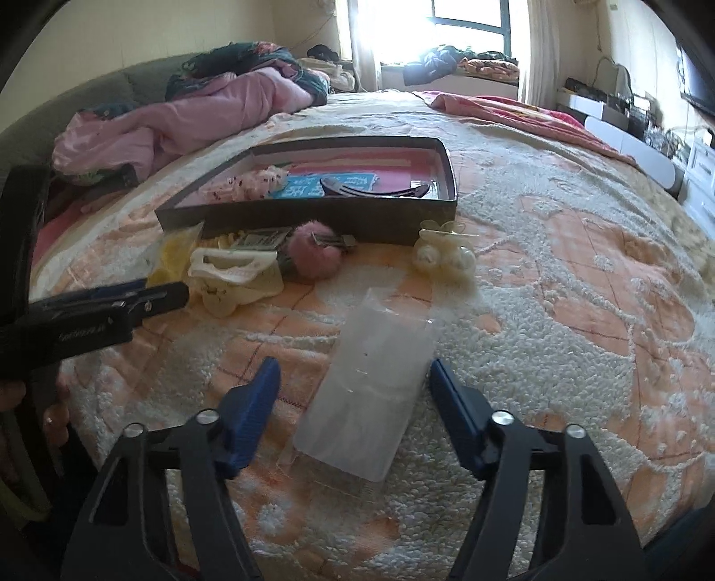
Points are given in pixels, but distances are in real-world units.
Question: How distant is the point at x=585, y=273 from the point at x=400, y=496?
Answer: roughly 0.209 m

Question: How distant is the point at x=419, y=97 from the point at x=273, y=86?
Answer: roughly 0.765 m

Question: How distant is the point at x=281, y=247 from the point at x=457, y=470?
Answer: roughly 0.161 m

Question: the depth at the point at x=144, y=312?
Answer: roughly 0.128 m

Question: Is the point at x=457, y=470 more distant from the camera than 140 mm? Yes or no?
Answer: no

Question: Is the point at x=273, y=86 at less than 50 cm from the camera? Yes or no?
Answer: no

